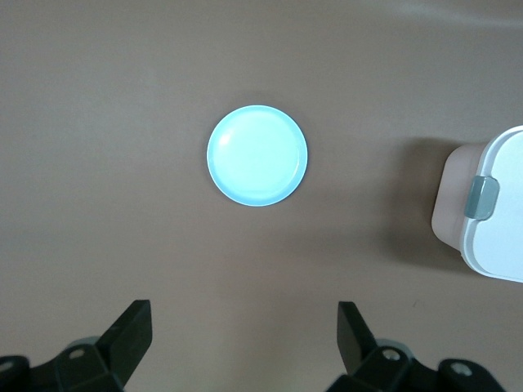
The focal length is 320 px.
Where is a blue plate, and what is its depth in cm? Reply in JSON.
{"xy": [257, 156], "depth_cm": 59.9}
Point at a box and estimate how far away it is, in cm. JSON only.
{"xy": [491, 216], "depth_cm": 47.5}
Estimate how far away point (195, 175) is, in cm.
60.6
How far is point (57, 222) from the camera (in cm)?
60.9
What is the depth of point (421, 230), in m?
0.64
